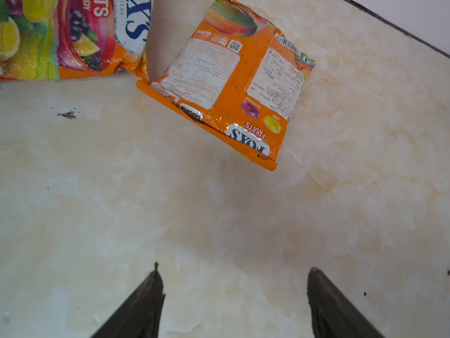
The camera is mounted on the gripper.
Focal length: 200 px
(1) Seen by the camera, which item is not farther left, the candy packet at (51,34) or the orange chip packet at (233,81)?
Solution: The orange chip packet.
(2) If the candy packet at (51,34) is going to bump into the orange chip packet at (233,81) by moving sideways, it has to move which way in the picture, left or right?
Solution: Right.
